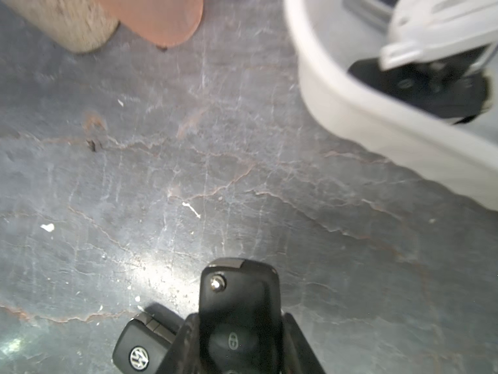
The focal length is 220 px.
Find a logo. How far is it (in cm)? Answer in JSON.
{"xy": [138, 357], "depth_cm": 13.3}
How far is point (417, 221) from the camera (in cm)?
12.5
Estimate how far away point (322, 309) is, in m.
0.132
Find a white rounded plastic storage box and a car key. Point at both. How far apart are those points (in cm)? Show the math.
White rounded plastic storage box: at (411, 131), depth ≈ 6.9 cm
Car key: at (240, 287), depth ≈ 8.5 cm
Offset in the image plane ≈ 7.5 cm
Depth offset = 8.5 - 6.9 = 1.6 cm
Distance = sqrt(offset in the image plane^2 + depth offset^2) = sqrt(7.5^2 + 1.6^2) = 7.7 cm
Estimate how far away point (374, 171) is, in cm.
13.0
